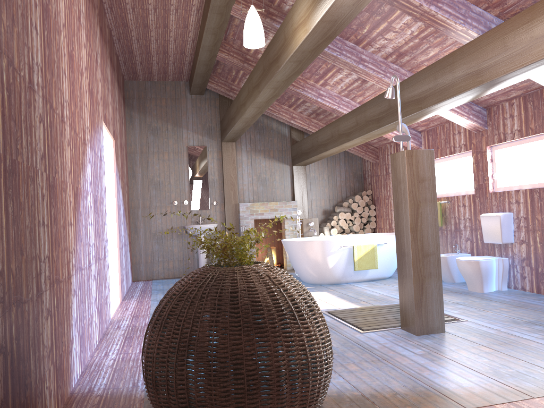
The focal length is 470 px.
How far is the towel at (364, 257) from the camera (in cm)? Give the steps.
Edge pixels: (365, 244), (365, 270)
Actual span ≈ 35.2 cm
Apparent span = 270 − 244 = 26 px
Depth = focal length × actual span / apparent span = 470 × 35.2 / 26 = 636.3 cm
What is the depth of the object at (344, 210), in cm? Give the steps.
Edge pixels: (334, 209), (351, 210)
Actual span ≈ 32.7 cm
Apparent span = √((351 − 334)² + (210 − 209)²) = 17 px
Depth = focal length × actual span / apparent span = 470 × 32.7 / 17 = 904.1 cm
